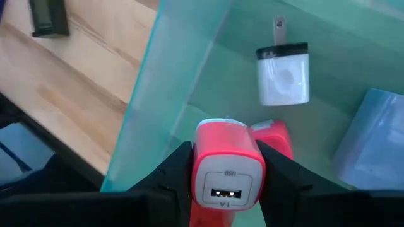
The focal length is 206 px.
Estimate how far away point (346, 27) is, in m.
0.125
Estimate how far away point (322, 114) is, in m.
0.141
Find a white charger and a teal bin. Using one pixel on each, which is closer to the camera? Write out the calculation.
White charger: at (283, 73), depth ≈ 11.5 cm
Teal bin: at (171, 76), depth ≈ 17.8 cm
Comparison: 11.5 < 17.8
Closer: white charger
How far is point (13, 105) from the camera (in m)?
0.271
